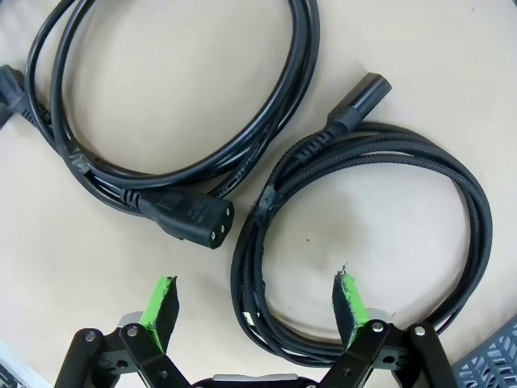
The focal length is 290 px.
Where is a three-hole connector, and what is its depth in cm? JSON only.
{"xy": [192, 215], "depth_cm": 12.6}
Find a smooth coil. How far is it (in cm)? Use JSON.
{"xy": [299, 90], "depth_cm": 13.0}
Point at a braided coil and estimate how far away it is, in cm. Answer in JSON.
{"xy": [476, 230], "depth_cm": 14.6}
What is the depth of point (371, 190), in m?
0.151
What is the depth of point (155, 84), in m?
0.137
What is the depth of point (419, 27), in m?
0.120
